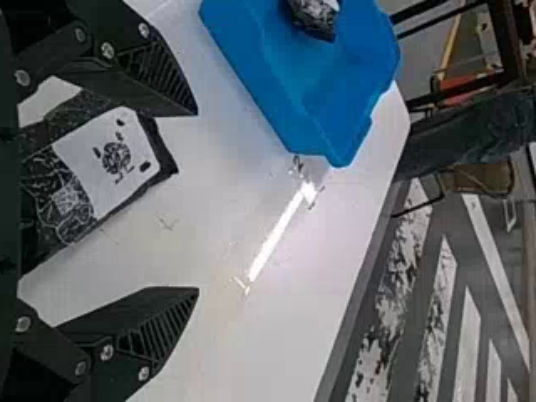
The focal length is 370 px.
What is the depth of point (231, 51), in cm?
36.4
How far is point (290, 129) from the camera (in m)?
0.404
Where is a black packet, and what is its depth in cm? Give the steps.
Position in the image: (62, 216)
Edges: (40, 123), (104, 221)
Apparent size = √((104 - 40)² + (221 - 123)²) = 117 px
Actual size ≈ 6.9 cm
Distance = focal length · actual size / apparent size = 370 · 6.9 / 117 = 21.8 cm
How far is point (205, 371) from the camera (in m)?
0.312
